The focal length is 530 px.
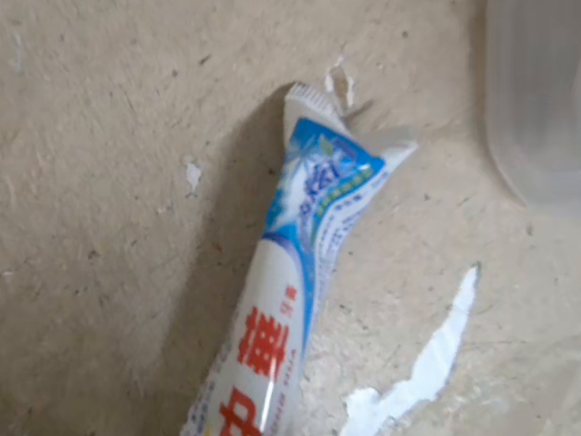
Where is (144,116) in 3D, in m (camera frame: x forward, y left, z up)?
(0.103, 0.030, 0.019)

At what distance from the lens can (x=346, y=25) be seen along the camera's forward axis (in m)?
0.122

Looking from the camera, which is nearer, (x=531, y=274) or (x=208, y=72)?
(x=208, y=72)

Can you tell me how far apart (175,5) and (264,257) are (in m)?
0.050

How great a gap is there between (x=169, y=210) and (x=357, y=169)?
37 millimetres

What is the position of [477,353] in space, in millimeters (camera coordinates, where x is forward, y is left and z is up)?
(139, -44, -32)

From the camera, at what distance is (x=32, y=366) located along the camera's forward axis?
9.4 centimetres

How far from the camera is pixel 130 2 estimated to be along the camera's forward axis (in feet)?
0.335

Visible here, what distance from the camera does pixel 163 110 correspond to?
105 mm

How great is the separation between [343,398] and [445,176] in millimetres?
54

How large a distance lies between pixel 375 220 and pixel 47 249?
0.072 metres

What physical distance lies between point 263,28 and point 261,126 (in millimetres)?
19

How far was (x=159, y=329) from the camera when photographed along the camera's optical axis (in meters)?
0.105

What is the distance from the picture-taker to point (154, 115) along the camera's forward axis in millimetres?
104

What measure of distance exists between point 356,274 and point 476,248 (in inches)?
1.28

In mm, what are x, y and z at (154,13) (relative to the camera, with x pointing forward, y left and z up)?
(104, 27, 37)

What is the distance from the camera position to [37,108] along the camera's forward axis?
0.095m

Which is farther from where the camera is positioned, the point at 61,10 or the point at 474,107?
the point at 474,107

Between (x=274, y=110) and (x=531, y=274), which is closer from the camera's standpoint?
(x=274, y=110)

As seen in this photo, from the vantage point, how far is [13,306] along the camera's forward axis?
93 millimetres

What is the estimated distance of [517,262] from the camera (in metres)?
0.144
